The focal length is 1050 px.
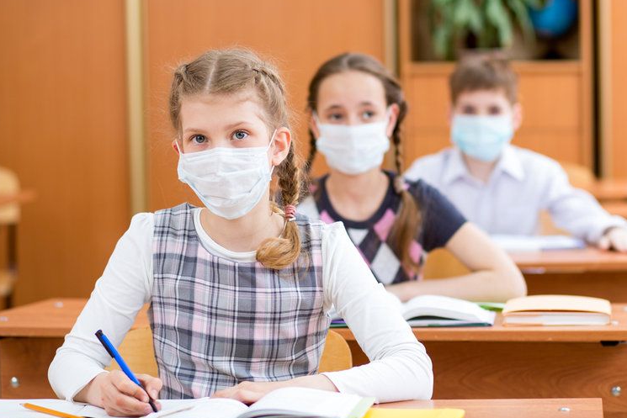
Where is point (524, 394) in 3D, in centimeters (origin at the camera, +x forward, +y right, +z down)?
(214, 43, 38)

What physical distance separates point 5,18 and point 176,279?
4.39 meters

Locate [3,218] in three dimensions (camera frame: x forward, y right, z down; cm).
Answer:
(469, -138, 4)

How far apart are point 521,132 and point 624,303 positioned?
2.61 meters

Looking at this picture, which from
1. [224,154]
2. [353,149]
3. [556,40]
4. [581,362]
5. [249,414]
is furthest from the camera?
[556,40]

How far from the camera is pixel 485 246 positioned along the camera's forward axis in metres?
2.47

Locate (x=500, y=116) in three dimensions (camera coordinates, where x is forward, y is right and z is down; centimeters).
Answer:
(373, 66, -33)

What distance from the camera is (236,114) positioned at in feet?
5.25

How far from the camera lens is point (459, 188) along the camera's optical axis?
3.78 meters

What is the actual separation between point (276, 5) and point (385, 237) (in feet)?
10.7

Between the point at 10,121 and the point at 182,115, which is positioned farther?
the point at 10,121

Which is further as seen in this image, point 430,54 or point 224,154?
point 430,54

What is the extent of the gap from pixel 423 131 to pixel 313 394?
14.3 feet

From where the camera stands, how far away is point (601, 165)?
560 cm

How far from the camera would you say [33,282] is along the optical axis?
19.0ft

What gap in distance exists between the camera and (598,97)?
5.58 metres

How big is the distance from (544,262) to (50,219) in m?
3.50

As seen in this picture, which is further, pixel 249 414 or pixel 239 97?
pixel 239 97

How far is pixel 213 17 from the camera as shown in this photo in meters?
5.57

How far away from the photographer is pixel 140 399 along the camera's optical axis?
1.35 meters

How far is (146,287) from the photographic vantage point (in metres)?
1.65

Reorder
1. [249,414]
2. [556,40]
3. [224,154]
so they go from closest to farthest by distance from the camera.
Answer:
[249,414] → [224,154] → [556,40]

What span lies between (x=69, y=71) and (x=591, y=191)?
2.80 metres
